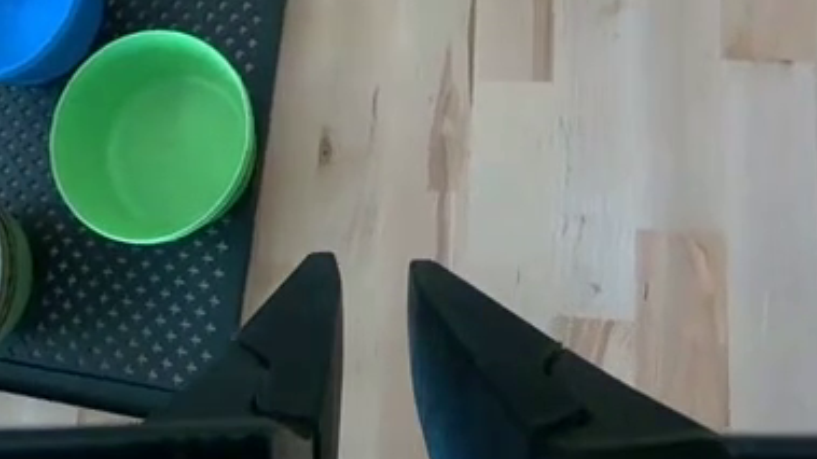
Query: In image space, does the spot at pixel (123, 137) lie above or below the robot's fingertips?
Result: Above.
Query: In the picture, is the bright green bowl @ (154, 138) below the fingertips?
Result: No.
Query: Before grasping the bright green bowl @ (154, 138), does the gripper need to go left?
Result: Yes.
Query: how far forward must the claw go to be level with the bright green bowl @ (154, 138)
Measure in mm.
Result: 312 mm.
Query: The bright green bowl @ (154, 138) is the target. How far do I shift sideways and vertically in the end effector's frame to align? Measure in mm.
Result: Left: 111 mm, then down: 75 mm.
